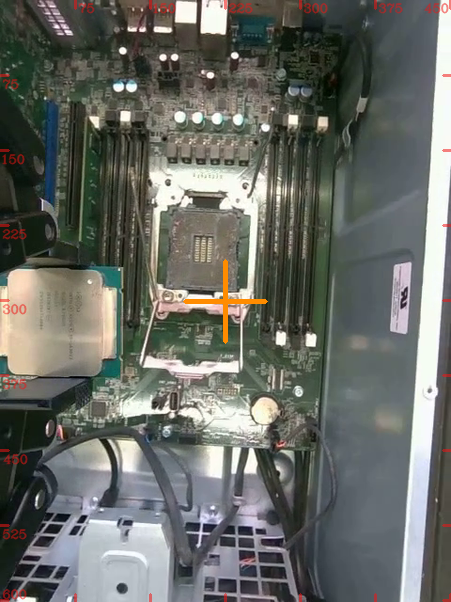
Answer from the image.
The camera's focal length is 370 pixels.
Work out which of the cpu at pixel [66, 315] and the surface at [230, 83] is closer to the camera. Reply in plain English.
The nearer one is the cpu at pixel [66, 315].
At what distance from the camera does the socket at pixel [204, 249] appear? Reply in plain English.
It's about 26.9 cm away.
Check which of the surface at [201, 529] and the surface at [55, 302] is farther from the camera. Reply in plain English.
That's the surface at [201, 529].
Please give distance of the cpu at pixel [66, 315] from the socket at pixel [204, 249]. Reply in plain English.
14.1 cm or so.
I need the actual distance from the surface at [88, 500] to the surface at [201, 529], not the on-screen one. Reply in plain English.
Estimated: 9.3 cm.
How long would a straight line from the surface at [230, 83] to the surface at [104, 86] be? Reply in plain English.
Somewhere around 9.3 cm.
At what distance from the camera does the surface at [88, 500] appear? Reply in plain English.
That's 29.2 cm.
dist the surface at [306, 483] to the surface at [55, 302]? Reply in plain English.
They're about 24.2 cm apart.
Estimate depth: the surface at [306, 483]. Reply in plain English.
Looks like 28.9 cm.
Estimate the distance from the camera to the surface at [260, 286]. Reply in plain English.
Maybe 27.1 cm.
